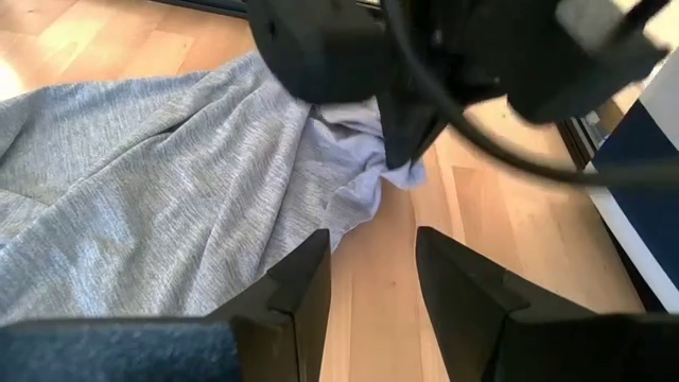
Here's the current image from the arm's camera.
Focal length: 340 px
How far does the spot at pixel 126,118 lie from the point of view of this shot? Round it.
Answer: 12 inches
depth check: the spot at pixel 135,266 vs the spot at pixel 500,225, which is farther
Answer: the spot at pixel 500,225
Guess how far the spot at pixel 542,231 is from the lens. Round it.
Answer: 12 inches
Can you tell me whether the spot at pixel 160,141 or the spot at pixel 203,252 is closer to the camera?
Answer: the spot at pixel 203,252
